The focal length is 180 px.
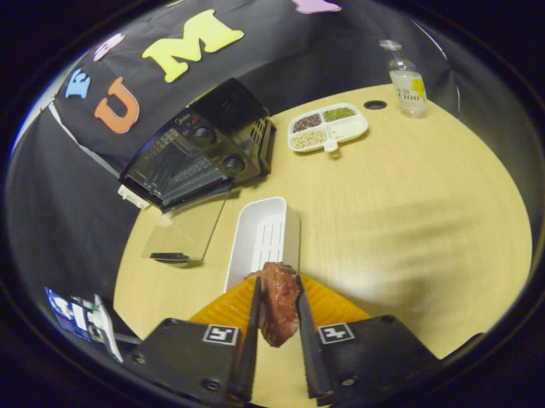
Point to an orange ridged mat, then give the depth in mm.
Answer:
(330,306), 88 mm

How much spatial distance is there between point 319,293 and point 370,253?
102 millimetres

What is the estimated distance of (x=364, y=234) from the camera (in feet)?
0.629

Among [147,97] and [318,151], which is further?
[147,97]

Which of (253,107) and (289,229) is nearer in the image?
(289,229)

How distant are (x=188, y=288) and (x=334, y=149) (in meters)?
0.384

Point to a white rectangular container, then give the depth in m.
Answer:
(264, 235), 0.254 m

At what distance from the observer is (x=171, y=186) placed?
0.456m

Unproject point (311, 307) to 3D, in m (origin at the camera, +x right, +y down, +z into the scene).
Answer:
(0.023, 0.070, 0.090)

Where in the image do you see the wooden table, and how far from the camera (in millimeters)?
(420, 226), 156 millimeters

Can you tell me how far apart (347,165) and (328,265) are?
0.183 meters

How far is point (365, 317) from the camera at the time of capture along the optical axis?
0.068 metres

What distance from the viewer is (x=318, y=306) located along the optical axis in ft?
0.295

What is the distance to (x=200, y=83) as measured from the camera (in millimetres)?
475

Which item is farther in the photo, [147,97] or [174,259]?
[147,97]

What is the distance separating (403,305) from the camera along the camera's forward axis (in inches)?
4.48

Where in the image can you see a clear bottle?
(407,79)

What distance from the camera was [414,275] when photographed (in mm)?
129

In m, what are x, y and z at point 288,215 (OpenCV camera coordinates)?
(0.018, 0.015, 0.213)

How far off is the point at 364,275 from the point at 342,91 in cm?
65.1

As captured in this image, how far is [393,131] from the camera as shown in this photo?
0.254 meters

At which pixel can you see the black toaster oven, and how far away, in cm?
[205,151], 27.1 cm
